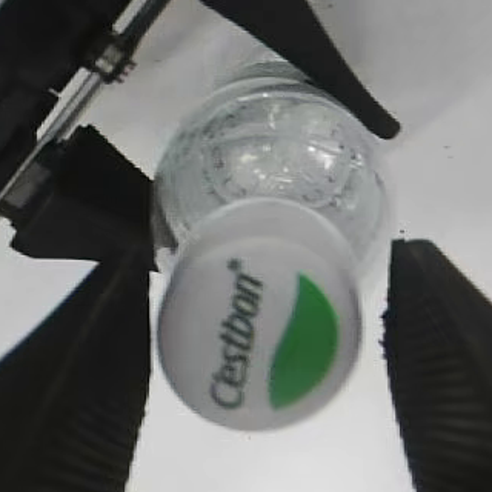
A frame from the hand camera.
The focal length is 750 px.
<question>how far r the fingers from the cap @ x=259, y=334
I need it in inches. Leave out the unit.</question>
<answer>0.6</answer>
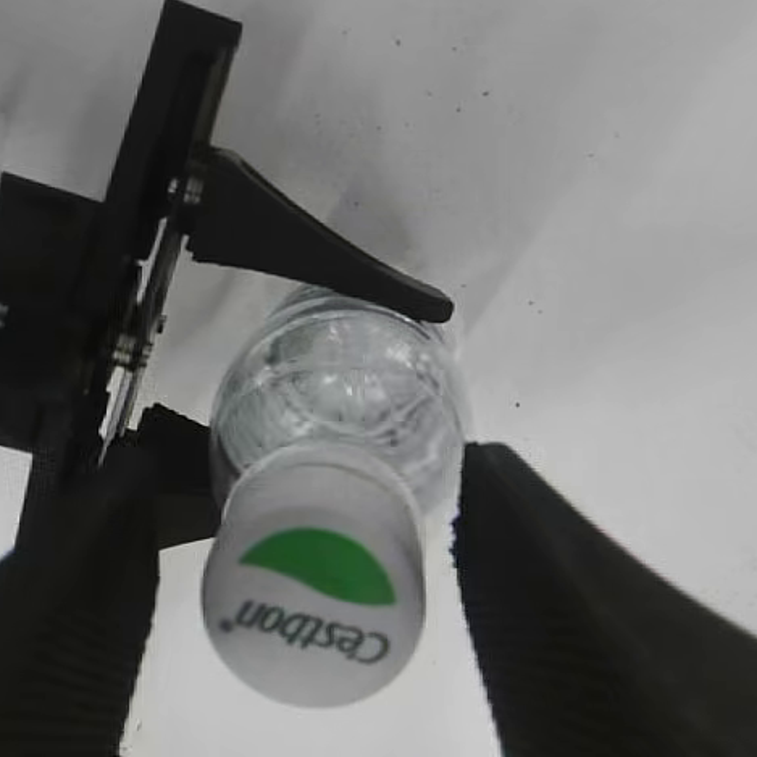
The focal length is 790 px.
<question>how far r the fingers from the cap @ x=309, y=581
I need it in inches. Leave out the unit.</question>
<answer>0.7</answer>
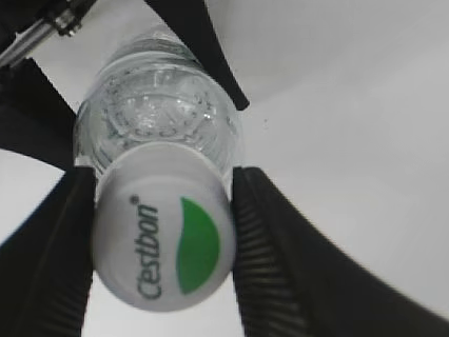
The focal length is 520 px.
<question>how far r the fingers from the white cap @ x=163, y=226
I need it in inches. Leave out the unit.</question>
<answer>0.7</answer>
